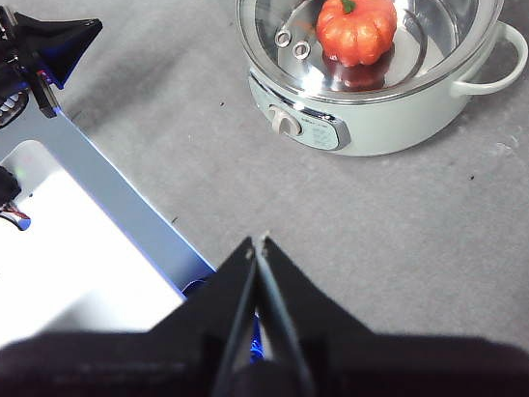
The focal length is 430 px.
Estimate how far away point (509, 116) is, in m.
0.466
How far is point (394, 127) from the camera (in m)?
0.398
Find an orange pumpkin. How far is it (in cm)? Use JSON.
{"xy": [357, 26], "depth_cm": 42.5}
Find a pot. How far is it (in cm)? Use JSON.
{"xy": [394, 117], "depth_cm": 38.2}
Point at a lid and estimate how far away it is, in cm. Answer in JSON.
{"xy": [375, 16], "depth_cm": 42.2}
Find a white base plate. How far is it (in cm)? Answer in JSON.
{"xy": [47, 252], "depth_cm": 53.6}
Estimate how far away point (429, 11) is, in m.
0.476
